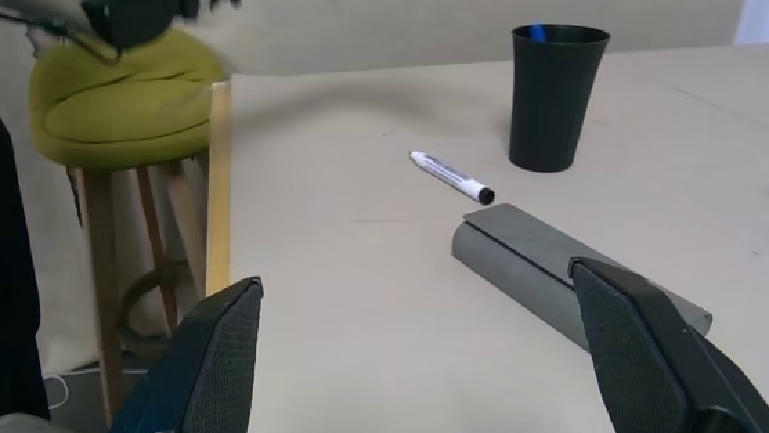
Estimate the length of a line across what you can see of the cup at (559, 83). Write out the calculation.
True span ~ 13.2 cm
Opposite edges: (557, 171), (561, 25)
Span in the image = sqrt((561 - 557)**2 + (171 - 25)**2) = 146 px
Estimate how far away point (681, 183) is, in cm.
48.7
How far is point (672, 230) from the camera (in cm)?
42.1
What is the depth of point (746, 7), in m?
1.12
